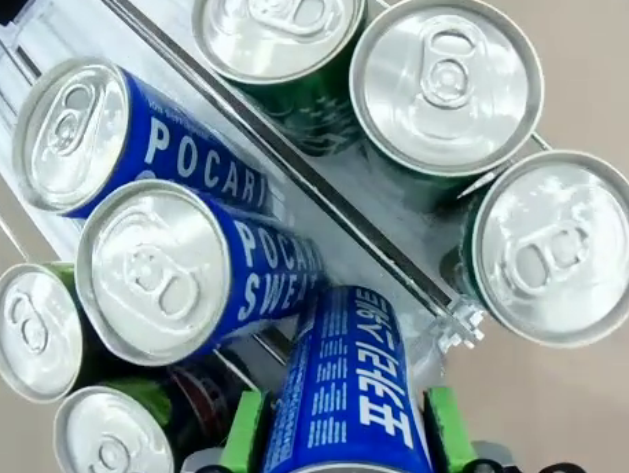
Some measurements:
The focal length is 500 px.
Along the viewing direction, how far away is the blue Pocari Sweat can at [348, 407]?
approximately 0.117 m
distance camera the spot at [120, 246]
approximately 0.115 m
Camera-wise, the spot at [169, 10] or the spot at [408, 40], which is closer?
the spot at [408, 40]
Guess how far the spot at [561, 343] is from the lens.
approximately 0.117 m
